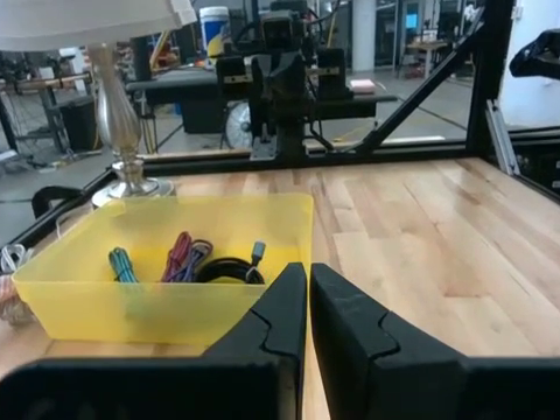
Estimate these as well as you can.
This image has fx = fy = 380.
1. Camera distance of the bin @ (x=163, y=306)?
approximately 12.5 inches
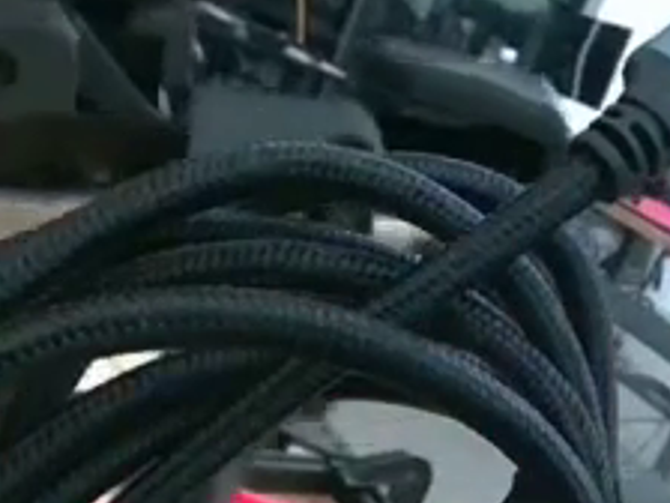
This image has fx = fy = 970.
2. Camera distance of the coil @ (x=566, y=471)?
approximately 3.4 inches
